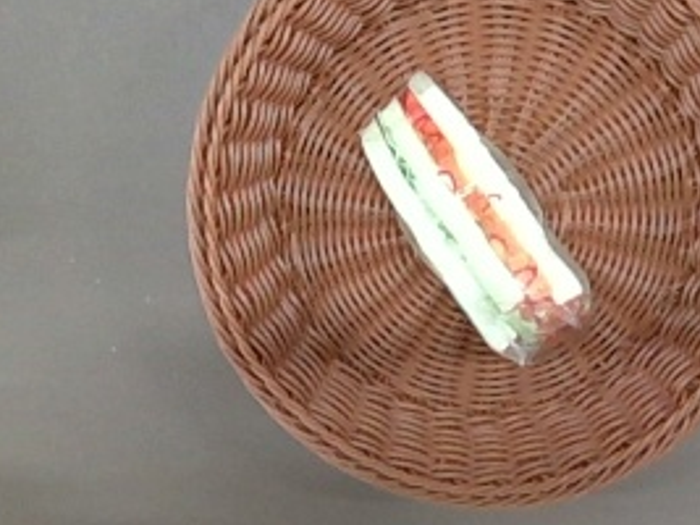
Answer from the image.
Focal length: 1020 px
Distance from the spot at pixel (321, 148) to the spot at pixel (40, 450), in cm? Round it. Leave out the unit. 24
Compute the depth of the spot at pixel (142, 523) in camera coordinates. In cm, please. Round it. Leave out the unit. 60
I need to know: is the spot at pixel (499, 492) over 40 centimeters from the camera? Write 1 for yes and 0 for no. 1
